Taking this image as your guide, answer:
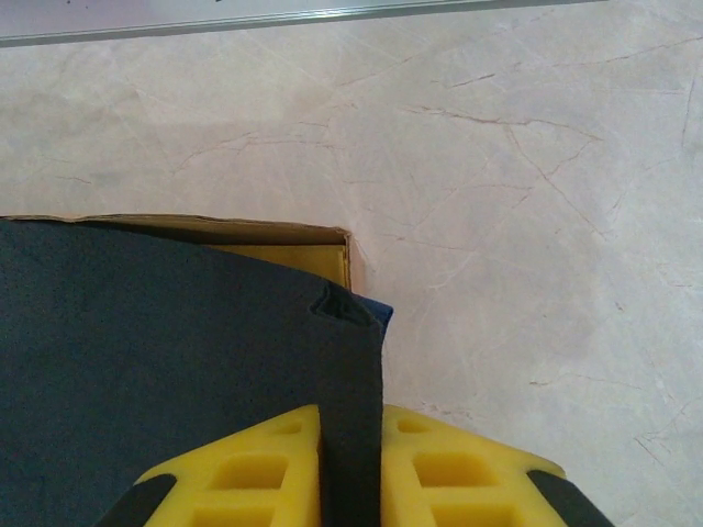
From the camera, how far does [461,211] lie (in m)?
0.149

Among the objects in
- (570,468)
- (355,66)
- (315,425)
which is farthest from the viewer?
(355,66)

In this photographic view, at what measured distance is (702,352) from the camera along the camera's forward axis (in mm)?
136

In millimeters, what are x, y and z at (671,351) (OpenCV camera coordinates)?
(105, 28, 137)

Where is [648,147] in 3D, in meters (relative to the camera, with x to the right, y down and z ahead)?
(0.104, -0.040, 0.146)

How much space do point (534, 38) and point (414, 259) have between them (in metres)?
0.092

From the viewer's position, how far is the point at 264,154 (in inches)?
6.25

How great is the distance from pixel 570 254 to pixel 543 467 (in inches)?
3.86

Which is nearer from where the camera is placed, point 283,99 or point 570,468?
point 570,468

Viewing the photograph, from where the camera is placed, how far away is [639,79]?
0.149 meters

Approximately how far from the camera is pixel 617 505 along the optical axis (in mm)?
133

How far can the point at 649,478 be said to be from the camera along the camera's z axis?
0.133 metres

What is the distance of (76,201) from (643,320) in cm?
20.5

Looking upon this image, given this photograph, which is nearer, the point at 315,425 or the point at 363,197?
the point at 315,425

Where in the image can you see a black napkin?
(165, 351)

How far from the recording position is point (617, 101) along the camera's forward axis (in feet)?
0.489

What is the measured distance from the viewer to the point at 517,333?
14.2 cm

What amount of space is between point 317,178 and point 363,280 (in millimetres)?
40
